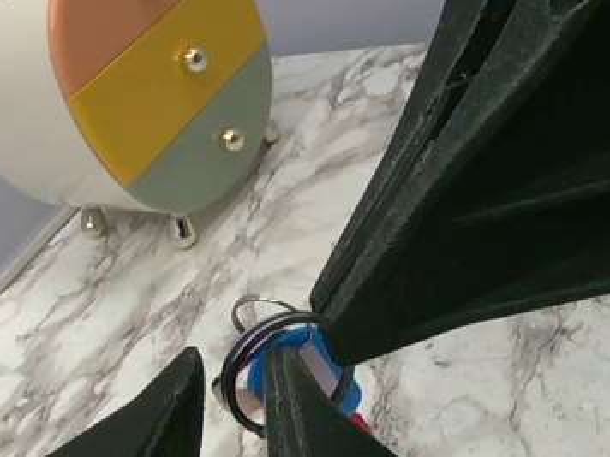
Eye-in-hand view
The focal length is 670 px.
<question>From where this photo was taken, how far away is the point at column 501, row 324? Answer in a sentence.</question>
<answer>From the lens, the point at column 501, row 324 is about 41.6 cm away.</answer>
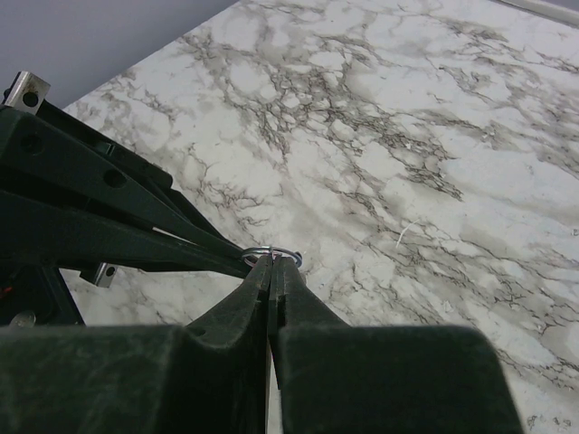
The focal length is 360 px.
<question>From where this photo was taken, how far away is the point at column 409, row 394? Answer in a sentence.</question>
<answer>From the lens, the point at column 409, row 394 is about 3.0 cm away.</answer>
